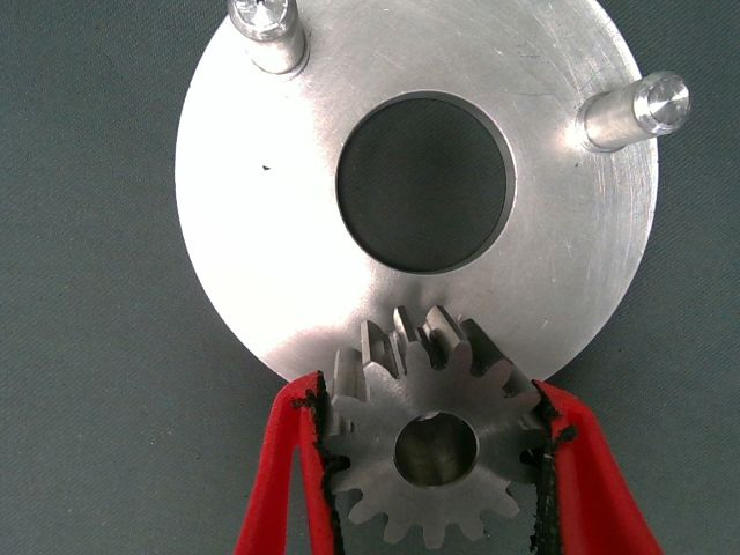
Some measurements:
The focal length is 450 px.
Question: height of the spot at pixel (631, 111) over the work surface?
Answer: 2.9 centimeters

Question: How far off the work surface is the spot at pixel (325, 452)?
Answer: 5.5 centimeters

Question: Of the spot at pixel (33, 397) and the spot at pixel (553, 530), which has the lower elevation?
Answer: the spot at pixel (33, 397)

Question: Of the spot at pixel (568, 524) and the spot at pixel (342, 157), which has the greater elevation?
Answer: the spot at pixel (568, 524)

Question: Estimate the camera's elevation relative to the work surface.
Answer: 13.0 centimeters

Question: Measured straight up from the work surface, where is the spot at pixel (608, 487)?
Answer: 7.1 centimeters

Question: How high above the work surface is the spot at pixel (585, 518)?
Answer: 7.0 centimeters

